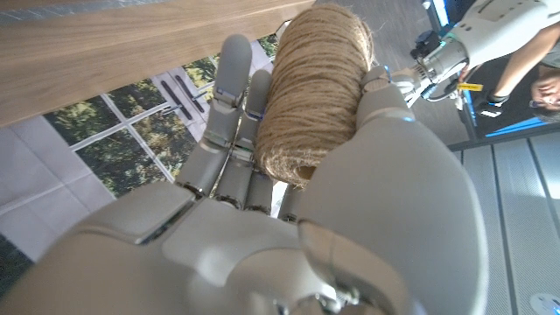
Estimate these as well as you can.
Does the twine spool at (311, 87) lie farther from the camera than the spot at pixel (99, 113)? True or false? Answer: False.
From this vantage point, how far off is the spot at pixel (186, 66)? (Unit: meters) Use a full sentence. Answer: The camera sees the spot at pixel (186, 66) at a depth of 0.622 meters.
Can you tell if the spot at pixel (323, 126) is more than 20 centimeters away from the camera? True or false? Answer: False.
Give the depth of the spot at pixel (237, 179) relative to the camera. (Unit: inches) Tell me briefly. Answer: The depth of the spot at pixel (237, 179) is 4.3 inches.
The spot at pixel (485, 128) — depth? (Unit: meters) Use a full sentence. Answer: The range from the camera to the spot at pixel (485, 128) is 1.722 meters.
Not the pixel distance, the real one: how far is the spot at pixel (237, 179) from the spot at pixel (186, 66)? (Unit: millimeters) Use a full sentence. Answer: The actual distance between the spot at pixel (237, 179) and the spot at pixel (186, 66) is close to 655 millimeters.
